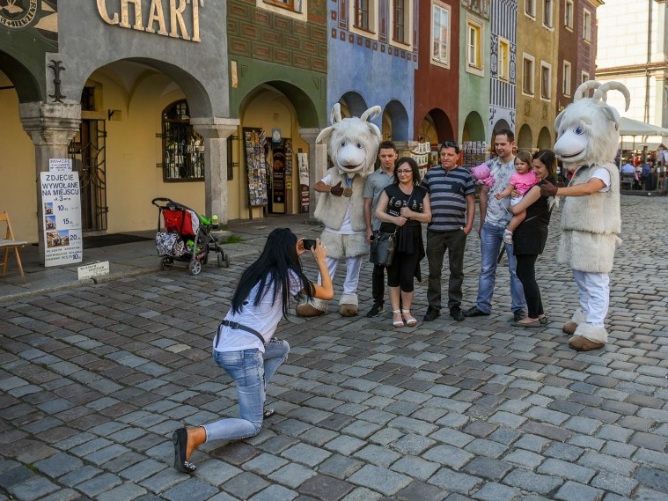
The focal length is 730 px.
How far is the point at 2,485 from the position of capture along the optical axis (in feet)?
12.7

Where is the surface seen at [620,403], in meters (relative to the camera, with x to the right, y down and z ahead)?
(1.93, 1.03, 4.91)

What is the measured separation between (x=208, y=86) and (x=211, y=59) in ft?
1.60

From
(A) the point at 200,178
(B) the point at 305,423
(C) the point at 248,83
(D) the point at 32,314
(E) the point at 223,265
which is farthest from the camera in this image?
(A) the point at 200,178

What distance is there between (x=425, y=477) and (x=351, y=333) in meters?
3.10

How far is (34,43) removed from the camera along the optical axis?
9.71 meters

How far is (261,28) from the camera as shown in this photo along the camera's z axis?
14048 mm

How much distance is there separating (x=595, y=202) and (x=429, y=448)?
305 cm

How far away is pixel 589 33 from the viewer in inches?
1422

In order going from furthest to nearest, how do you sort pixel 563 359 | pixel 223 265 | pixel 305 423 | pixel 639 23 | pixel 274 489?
pixel 639 23 > pixel 223 265 > pixel 563 359 > pixel 305 423 > pixel 274 489

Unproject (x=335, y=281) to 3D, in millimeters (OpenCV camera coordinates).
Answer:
(23, 407, 9648)

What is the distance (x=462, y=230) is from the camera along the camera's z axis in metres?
7.12

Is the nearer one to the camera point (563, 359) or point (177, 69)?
point (563, 359)

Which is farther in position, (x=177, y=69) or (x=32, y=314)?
(x=177, y=69)

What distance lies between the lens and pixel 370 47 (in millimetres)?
17687

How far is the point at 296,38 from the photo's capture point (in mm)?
15063

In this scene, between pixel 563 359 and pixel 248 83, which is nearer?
pixel 563 359

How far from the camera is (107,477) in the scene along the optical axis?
3.93m

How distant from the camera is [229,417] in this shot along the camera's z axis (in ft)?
15.4

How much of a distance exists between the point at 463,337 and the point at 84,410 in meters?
3.36

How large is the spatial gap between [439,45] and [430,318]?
50.9ft

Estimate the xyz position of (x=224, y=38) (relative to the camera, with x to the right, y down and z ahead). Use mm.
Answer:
(-1958, -3805, 13095)

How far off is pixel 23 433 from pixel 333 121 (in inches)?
193
